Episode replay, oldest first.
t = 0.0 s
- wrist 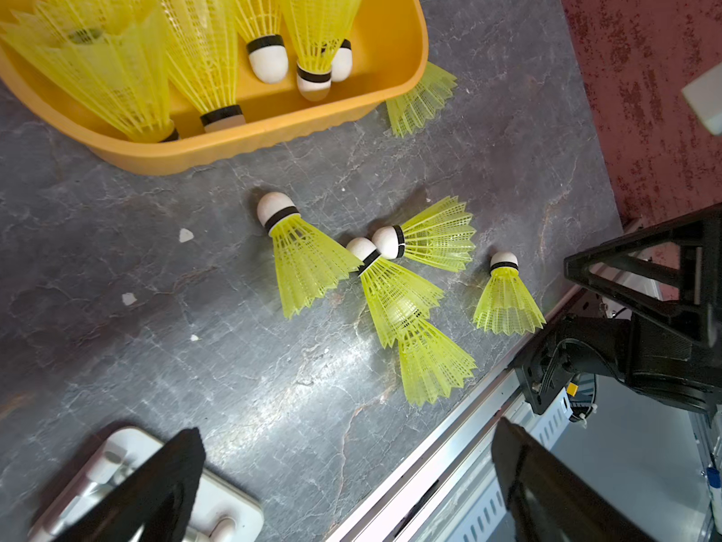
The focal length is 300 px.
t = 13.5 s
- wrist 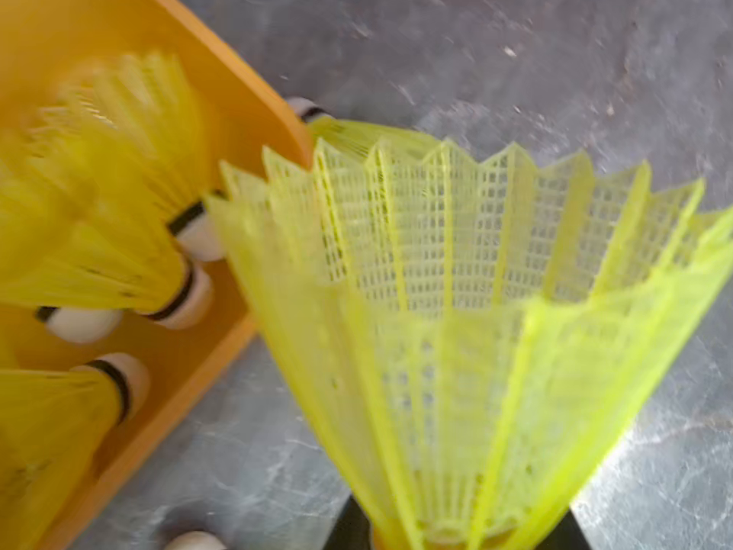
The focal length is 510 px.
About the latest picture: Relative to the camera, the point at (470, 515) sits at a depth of 66mm.
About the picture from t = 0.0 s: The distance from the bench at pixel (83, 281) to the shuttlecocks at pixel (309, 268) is 130mm.
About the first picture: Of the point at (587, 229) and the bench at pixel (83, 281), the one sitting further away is the point at (587, 229).
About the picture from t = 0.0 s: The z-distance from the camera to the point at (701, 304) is 172mm.
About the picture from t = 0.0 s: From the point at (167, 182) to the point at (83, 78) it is 71mm.
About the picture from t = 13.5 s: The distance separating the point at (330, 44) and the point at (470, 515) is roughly 251mm.
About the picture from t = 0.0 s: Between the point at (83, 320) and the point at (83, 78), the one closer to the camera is the point at (83, 78).
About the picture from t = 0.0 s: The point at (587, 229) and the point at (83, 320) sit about 582mm from each other.
